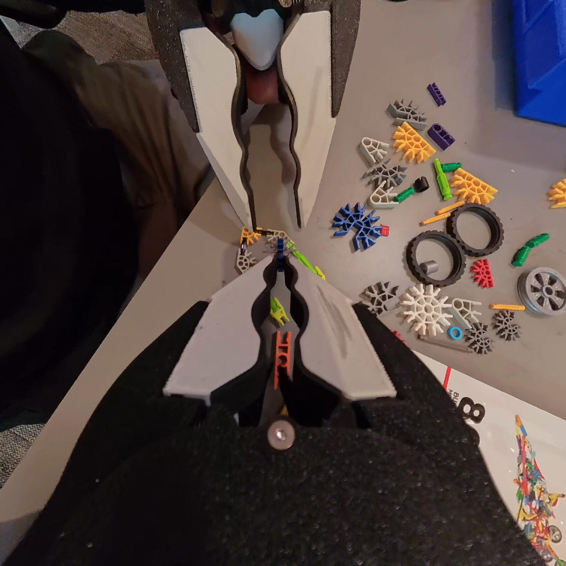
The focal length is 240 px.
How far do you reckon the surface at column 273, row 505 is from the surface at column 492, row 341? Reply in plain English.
Straight-line distance, the surface at column 273, row 505 to the surface at column 492, row 341: 0.210 m.
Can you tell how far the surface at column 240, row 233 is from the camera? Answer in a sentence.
The surface at column 240, row 233 has a depth from the camera of 0.180 m.
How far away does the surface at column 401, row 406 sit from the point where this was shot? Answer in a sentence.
The z-distance from the camera to the surface at column 401, row 406 is 0.061 m.
